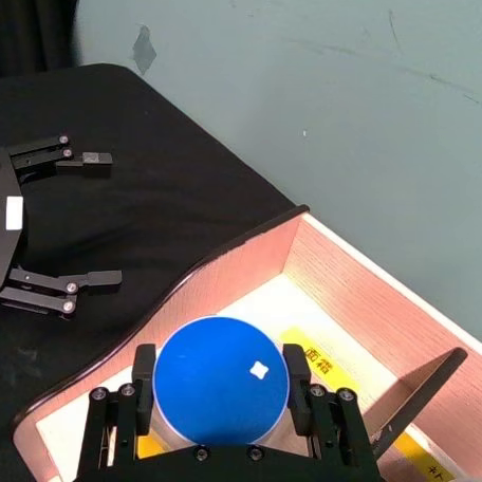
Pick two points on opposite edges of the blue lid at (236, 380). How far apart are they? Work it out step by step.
Physical span: about 4.5 cm
Endpoints: (153, 380), (289, 380)
Span in pixels = 289 - 153 = 136 px
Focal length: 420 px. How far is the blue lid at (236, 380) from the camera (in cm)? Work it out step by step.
Distance = focal length * physical span / span in pixels = 420 * 4.5 / 136 = 13.9 cm
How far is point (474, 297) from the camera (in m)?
0.35
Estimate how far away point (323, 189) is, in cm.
44.6
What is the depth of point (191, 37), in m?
0.54
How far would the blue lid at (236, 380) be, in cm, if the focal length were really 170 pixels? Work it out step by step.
Distance = focal length * physical span / span in pixels = 170 * 4.5 / 136 = 5.6 cm
